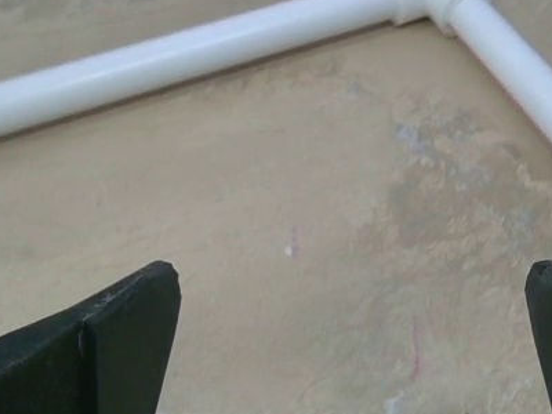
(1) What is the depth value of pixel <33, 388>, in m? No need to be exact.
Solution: Approx. 0.09 meters.
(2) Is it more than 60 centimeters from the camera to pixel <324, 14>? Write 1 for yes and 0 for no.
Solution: 0
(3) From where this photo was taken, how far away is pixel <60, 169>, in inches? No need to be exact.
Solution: Approx. 12 inches.
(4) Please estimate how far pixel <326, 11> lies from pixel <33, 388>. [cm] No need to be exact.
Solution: Approx. 28 centimeters.
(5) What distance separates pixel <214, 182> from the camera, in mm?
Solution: Approx. 300 millimeters.
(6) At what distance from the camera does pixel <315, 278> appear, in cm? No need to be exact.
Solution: Approx. 26 centimeters.
